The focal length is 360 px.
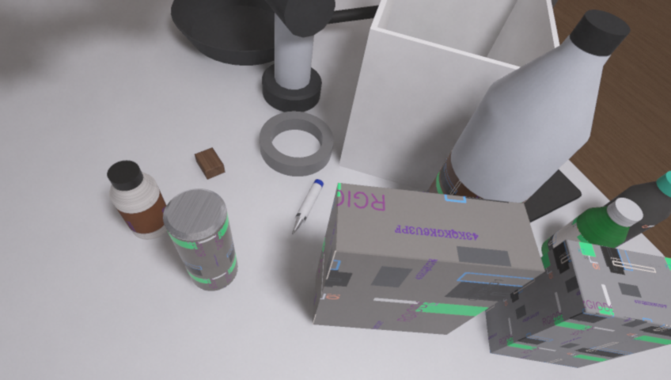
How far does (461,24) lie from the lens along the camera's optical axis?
626 mm

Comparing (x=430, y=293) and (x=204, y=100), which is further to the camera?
(x=204, y=100)

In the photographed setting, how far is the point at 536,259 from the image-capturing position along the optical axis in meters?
0.271

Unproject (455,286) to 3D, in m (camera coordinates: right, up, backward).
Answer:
(0.098, -0.078, -0.297)

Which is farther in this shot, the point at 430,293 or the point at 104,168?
the point at 104,168

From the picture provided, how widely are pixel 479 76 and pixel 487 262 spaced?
20.5 centimetres

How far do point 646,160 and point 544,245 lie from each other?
2142 millimetres

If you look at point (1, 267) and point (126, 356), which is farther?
point (1, 267)

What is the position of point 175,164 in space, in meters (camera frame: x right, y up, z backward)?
(-0.222, 0.036, -0.505)

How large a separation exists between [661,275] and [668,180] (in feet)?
0.536

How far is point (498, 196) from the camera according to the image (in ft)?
1.098

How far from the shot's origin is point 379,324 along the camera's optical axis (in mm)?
397

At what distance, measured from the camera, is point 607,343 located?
33.9 centimetres

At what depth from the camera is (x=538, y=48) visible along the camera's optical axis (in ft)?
1.430

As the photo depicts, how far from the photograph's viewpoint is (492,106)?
0.973 ft

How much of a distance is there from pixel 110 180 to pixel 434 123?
356mm

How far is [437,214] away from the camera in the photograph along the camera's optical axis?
0.927 feet

